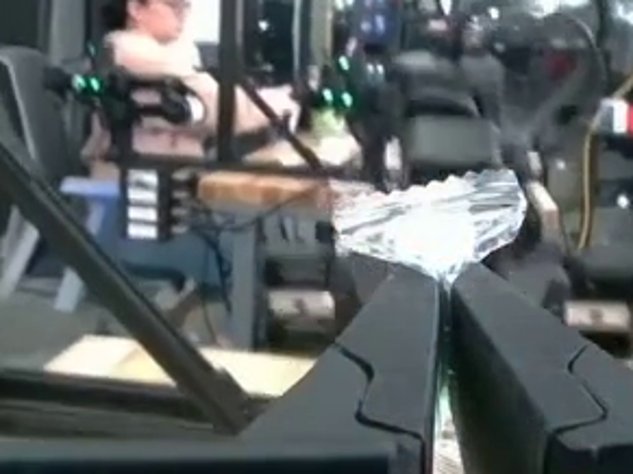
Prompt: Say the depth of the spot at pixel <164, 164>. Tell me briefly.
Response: It's 1.68 meters away.

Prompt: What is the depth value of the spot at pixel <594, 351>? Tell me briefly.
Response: 0.08 meters from the camera.

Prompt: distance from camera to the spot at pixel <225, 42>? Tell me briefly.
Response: Estimated at 1.80 meters.

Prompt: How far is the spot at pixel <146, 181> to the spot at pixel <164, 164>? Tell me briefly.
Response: It comes to 0.06 meters.

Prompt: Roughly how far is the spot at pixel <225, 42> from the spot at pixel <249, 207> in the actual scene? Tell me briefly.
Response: Just about 0.48 meters.

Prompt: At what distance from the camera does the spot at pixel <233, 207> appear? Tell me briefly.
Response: Estimated at 1.60 meters.

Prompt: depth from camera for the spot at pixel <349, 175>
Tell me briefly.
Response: It's about 1.61 meters away.

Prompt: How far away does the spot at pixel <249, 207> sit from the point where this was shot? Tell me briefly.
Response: Depth: 1.59 meters.

